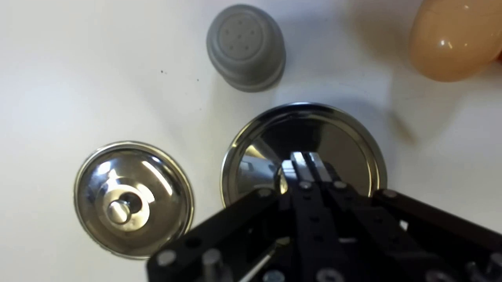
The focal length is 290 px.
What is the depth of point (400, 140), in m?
0.192
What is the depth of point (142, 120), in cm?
20.7
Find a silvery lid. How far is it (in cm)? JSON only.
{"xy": [345, 141], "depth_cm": 18.5}
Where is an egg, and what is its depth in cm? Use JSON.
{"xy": [455, 39], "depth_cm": 14.5}
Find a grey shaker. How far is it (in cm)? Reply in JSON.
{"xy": [246, 47], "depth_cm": 12.1}
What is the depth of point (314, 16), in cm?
18.1
